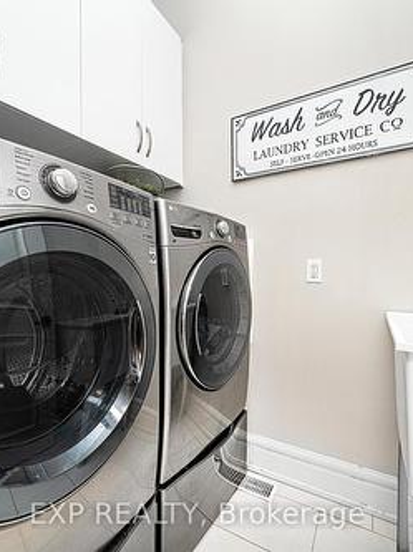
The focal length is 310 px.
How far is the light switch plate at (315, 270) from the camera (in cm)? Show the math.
Edges: (314, 258), (314, 283)
True size ≈ 11.0 cm
Size in pixels = 283 - 258 = 25 px
Distance from the camera = focal length · true size / size in pixels = 310 · 11.0 / 25 = 136.4 cm
